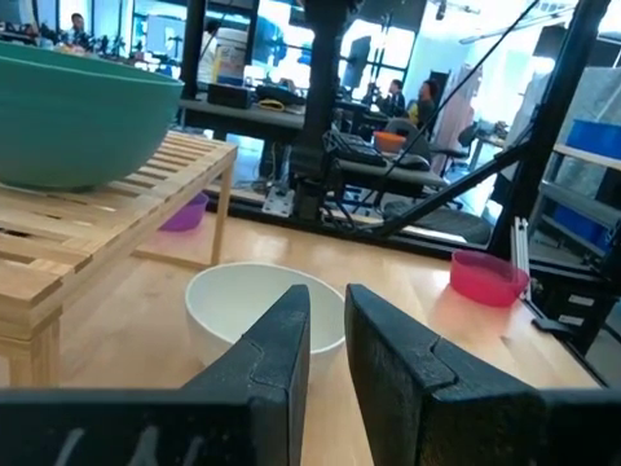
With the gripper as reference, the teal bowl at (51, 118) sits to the left.
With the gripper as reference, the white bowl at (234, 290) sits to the left.
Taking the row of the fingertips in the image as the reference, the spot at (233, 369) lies below it.
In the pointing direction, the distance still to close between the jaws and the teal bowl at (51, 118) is 11.2 cm.
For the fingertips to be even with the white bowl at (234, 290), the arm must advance 27.5 cm.
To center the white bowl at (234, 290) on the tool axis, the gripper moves 6.7 cm left and 13.6 cm down.
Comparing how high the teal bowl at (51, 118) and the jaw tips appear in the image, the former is higher.
